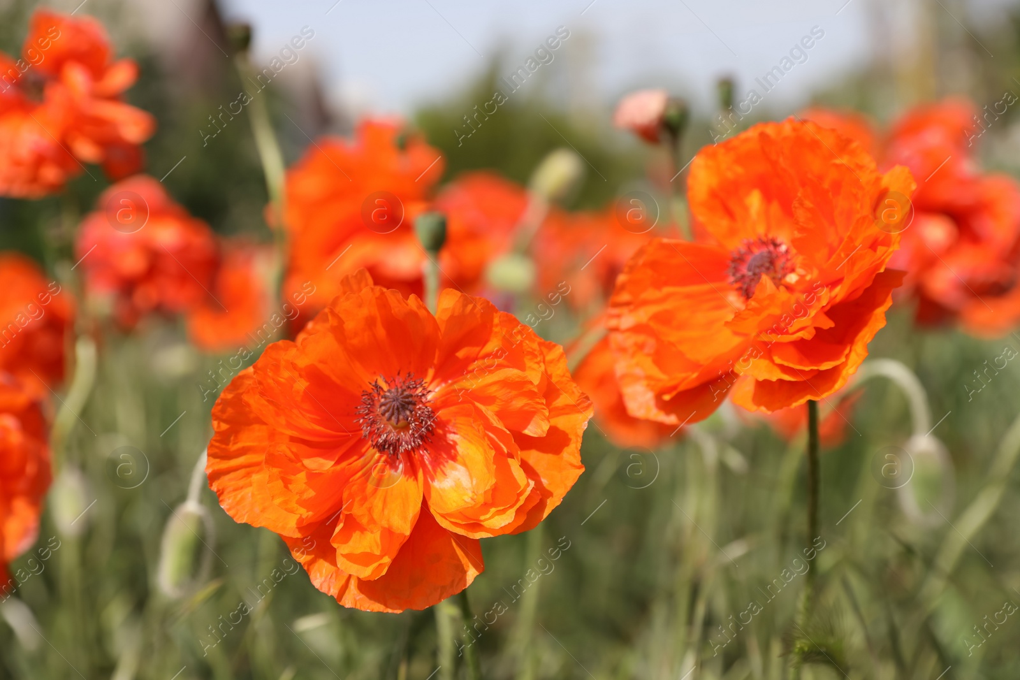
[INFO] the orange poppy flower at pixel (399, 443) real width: 8 centimetres
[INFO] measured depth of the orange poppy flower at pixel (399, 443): 27 centimetres
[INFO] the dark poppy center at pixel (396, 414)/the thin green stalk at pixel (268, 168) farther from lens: the thin green stalk
